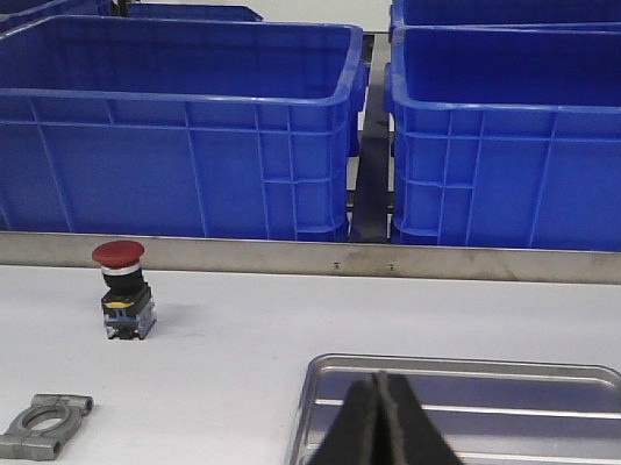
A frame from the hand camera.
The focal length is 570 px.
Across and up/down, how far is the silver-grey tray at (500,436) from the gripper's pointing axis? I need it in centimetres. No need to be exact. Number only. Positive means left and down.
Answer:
[-8, 17]
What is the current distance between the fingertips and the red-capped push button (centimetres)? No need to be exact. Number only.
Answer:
40
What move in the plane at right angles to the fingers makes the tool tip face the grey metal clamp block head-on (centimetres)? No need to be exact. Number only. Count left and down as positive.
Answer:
[22, 16]
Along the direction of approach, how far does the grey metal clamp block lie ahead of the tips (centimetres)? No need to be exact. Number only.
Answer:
22
